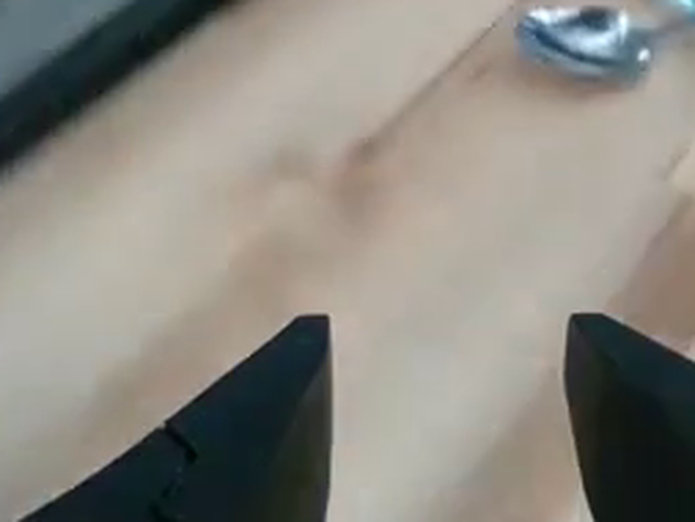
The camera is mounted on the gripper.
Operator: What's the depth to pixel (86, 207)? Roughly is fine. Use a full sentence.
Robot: The camera sees pixel (86, 207) at a depth of 0.32 m.
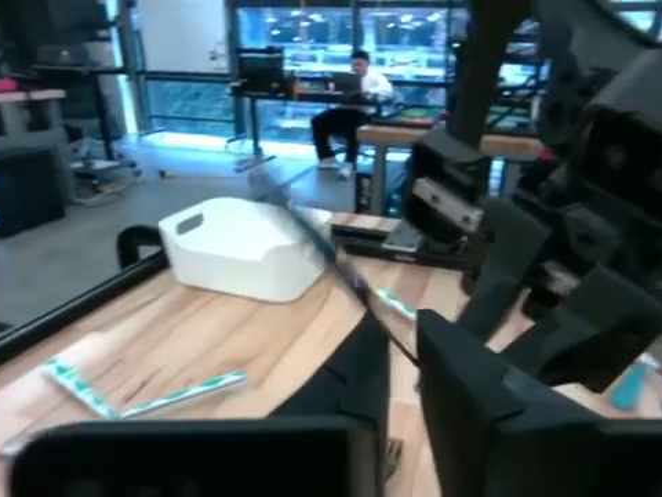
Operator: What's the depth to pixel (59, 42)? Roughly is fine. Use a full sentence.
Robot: The camera sees pixel (59, 42) at a depth of 3.58 m.
